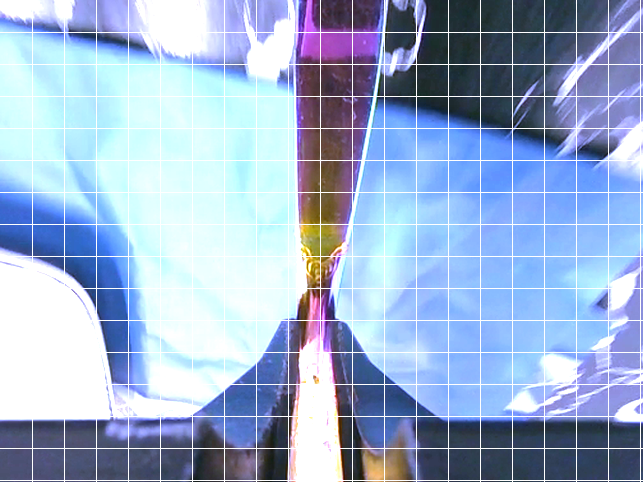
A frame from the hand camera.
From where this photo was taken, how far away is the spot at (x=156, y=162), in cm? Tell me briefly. Maybe 19.4 cm.
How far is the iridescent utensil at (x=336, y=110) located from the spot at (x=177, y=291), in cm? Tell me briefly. approx 15.0 cm
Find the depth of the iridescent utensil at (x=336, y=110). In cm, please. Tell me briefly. Close to 11.4 cm.
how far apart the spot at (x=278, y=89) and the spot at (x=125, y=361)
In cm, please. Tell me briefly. 18.5 cm or so.
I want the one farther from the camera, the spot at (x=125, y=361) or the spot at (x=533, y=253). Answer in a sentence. I think the spot at (x=125, y=361).
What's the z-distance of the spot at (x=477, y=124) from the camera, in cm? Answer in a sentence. I'd say 16.6 cm.
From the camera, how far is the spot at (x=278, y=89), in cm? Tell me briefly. 16.8 cm, roughly.
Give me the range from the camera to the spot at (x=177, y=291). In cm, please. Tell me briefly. 23.5 cm or so.
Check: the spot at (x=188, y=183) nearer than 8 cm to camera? Nope.
